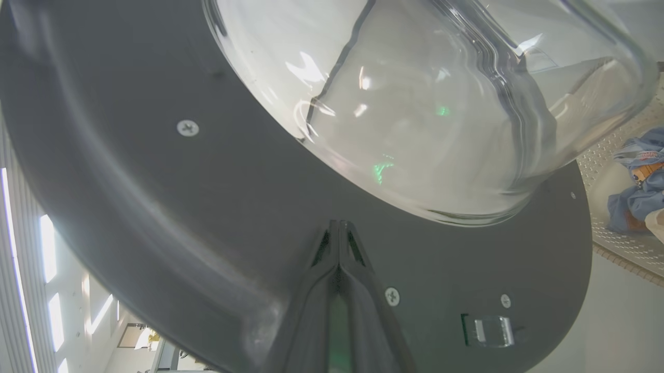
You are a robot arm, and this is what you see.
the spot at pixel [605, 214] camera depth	39.2 cm
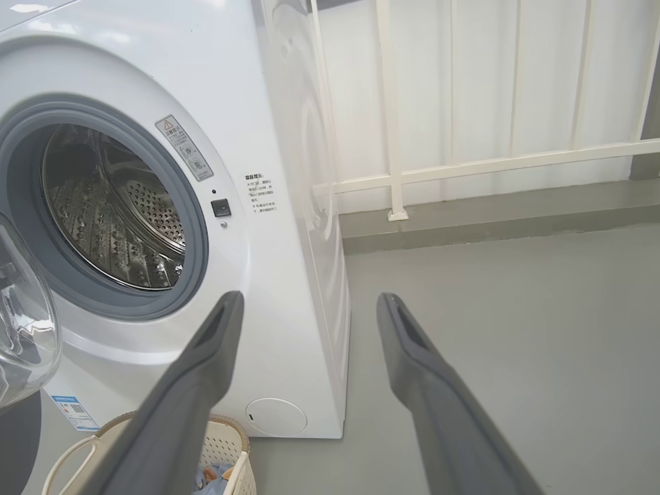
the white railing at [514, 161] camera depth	109.9 cm
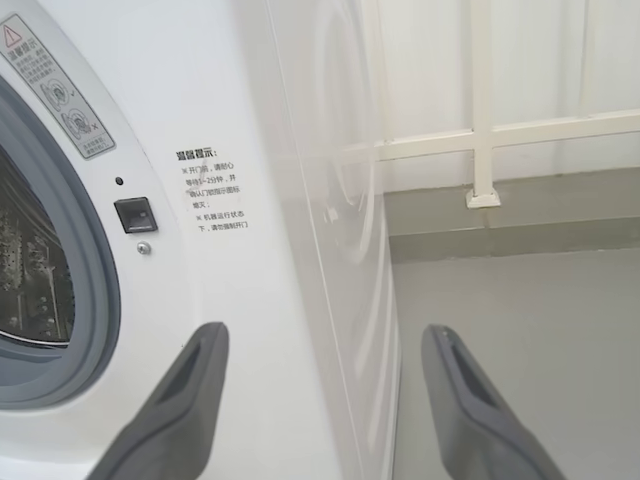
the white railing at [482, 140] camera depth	97.3 cm
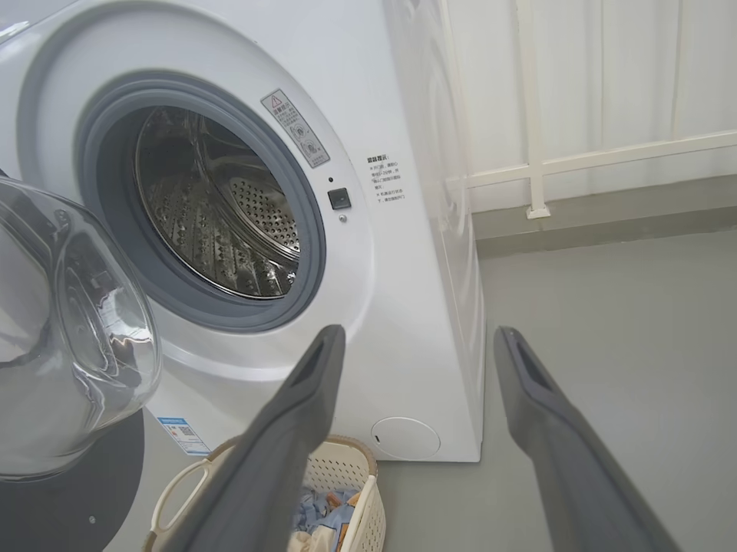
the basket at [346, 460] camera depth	53.2 cm
